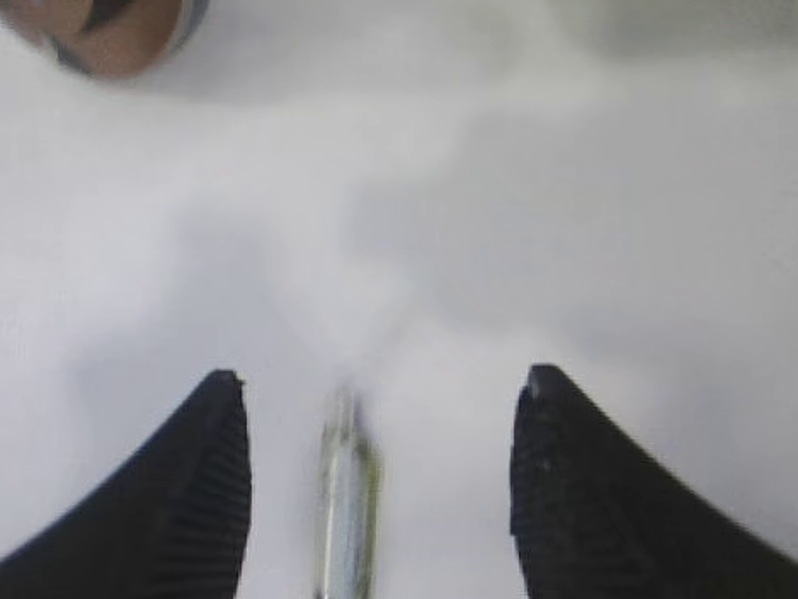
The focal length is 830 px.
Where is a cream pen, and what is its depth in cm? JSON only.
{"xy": [344, 521], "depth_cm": 22.4}
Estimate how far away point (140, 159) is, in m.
0.271
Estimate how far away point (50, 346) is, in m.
0.260
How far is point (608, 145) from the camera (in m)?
0.248
